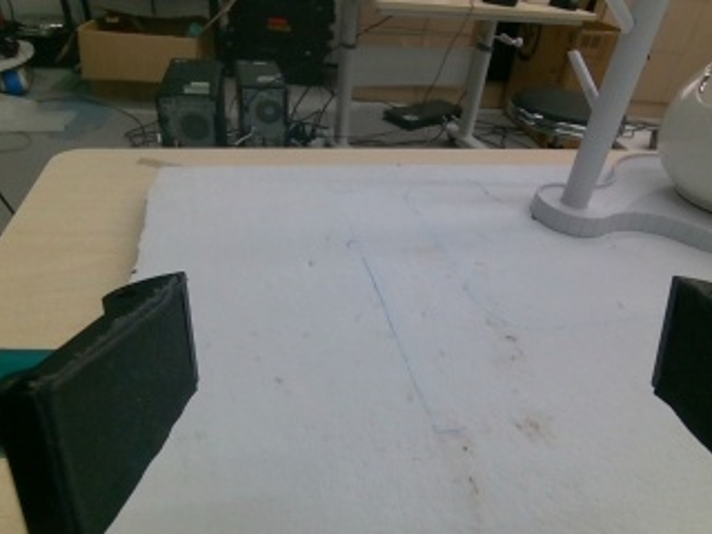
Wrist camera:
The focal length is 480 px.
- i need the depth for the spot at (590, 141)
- I'd say 12.8 in.
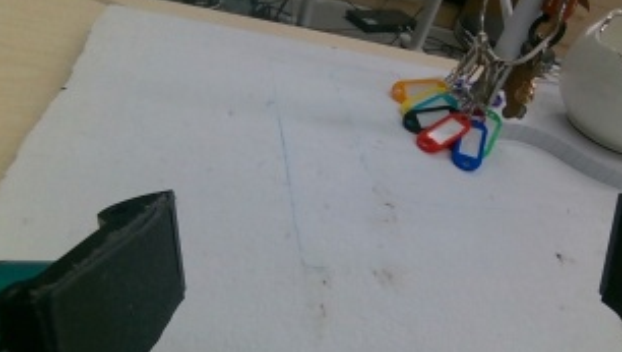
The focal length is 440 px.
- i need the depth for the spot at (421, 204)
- I'd say 10.8 in.
